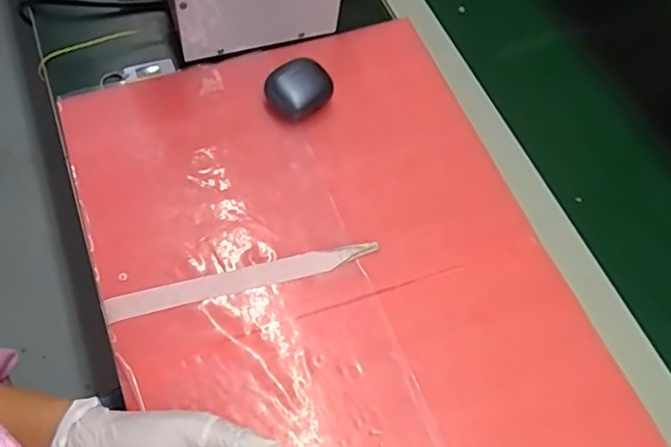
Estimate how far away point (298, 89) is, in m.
0.471
